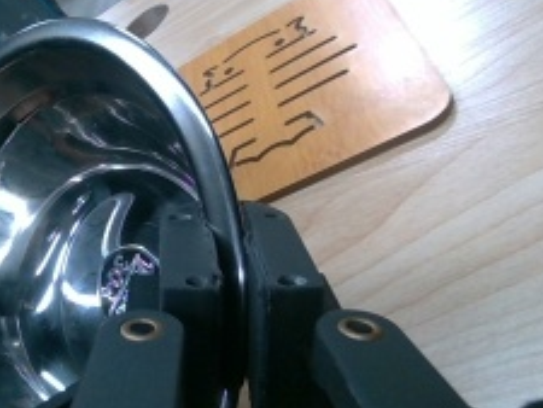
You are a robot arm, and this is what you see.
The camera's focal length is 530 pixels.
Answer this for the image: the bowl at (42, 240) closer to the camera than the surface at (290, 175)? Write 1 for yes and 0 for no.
1

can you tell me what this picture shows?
a dark gripper is holding the rim of a shiny metal bowl over a light wood surface, with an orange-brown board with cut-out slits nearby.

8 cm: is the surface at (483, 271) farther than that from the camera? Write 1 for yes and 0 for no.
1

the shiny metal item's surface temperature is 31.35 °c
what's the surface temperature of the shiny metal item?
31.35 °c

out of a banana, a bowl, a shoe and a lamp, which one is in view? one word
bowl

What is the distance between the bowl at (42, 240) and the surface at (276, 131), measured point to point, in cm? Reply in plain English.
Roughly 11.5 cm.

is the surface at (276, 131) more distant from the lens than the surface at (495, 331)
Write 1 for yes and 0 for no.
1

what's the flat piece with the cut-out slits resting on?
a light wood surface

